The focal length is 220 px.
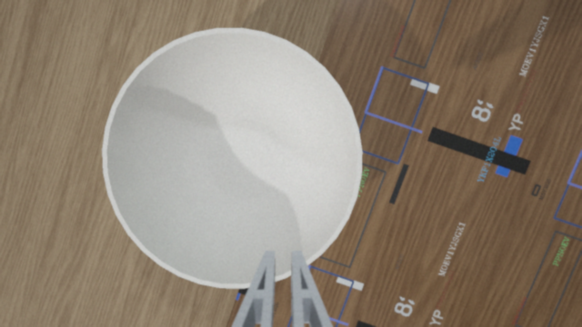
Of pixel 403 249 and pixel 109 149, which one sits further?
pixel 403 249

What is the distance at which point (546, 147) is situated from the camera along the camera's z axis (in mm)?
188

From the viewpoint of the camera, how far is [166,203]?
0.564 ft

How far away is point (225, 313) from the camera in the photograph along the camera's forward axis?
0.201 meters

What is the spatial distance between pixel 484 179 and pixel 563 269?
106 mm

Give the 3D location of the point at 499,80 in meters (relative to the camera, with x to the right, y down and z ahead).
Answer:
(0.174, -0.069, 0.185)

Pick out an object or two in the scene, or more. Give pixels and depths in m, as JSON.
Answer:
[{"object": "bowl", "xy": [231, 156], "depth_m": 0.188}]

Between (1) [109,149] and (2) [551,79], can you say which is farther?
(2) [551,79]

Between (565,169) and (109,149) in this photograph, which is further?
(565,169)

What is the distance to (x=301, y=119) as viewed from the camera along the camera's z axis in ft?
0.581

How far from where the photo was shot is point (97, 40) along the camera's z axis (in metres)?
0.189

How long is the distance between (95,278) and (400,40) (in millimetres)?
339

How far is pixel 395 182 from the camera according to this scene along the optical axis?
0.630 ft

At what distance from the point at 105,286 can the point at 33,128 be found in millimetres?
154

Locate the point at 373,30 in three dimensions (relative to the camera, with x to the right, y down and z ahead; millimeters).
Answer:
(69, -111, 185)

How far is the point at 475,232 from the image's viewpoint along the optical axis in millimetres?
193

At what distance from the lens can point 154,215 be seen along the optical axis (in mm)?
163

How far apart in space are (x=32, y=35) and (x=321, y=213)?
28.5cm
